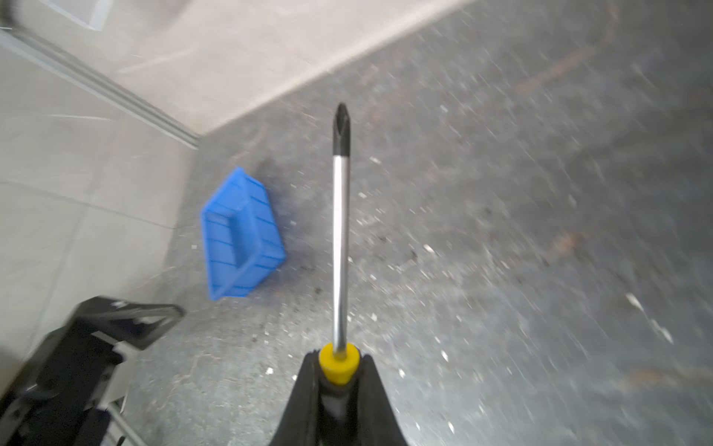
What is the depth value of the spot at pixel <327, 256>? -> ~371 millimetres.
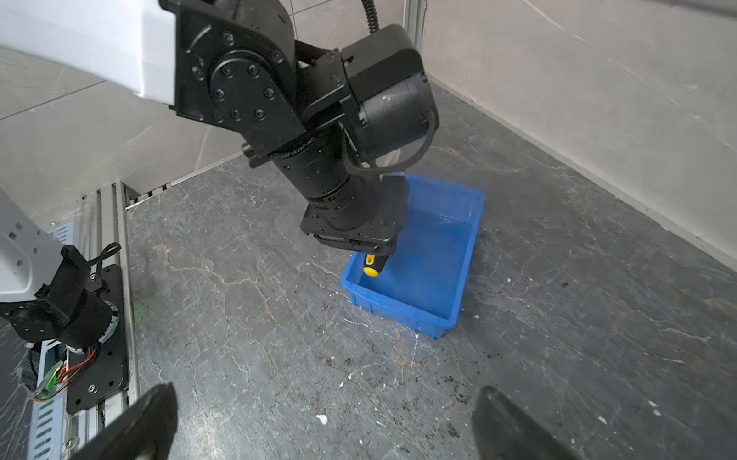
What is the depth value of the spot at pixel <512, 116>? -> ~638 millimetres.
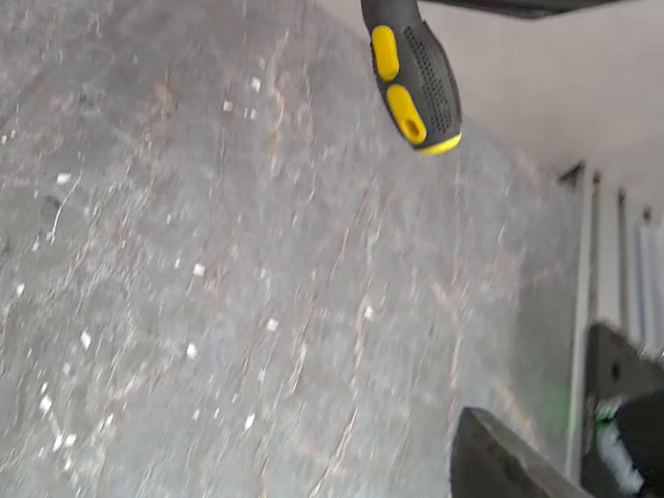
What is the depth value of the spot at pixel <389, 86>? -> ~201 millimetres.
